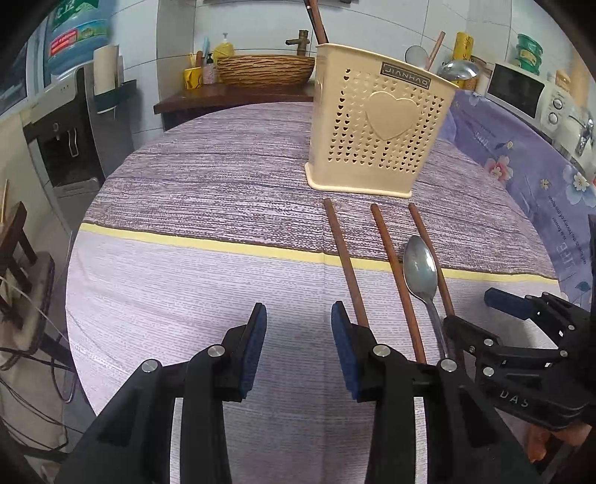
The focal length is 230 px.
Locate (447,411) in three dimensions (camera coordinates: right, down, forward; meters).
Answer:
(0.043, 0.047, 0.043)

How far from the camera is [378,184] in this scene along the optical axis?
0.800 ft

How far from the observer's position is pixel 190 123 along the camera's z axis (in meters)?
0.374

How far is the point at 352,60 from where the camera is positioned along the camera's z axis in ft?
0.444

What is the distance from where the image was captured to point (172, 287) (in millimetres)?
148

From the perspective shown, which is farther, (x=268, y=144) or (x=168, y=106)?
(x=168, y=106)

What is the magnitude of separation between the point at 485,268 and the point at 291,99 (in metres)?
0.718

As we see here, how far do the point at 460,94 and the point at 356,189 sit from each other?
106.4 cm

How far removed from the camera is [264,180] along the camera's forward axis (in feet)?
0.807

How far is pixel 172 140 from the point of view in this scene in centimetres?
31.2

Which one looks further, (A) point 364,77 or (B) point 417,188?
(B) point 417,188

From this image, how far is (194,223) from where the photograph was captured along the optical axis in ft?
0.632

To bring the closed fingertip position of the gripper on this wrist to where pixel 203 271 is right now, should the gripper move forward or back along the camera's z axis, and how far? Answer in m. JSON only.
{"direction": "forward", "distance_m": 0.030}

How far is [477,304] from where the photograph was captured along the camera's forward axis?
0.528ft

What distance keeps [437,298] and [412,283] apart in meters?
0.030

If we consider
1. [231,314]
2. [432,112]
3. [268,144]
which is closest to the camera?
[231,314]

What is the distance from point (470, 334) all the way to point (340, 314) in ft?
0.335

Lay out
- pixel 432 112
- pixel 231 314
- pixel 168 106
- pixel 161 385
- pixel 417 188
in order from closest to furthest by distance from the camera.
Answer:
1. pixel 161 385
2. pixel 231 314
3. pixel 432 112
4. pixel 417 188
5. pixel 168 106

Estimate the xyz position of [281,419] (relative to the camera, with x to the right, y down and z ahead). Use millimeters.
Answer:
(-9, 94, 101)

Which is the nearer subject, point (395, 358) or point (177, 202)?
point (395, 358)

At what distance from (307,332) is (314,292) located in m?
0.031

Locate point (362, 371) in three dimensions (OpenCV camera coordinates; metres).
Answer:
(0.022, 0.041, 0.068)

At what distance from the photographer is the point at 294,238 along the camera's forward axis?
0.629ft

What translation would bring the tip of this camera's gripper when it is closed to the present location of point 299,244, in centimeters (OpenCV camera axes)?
(0.1, -3.9, 5.8)

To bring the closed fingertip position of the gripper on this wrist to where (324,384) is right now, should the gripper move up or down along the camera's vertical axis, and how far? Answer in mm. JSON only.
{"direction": "down", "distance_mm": 44}

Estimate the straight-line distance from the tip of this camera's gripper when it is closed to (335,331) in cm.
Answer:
3.3

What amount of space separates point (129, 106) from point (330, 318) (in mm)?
1028
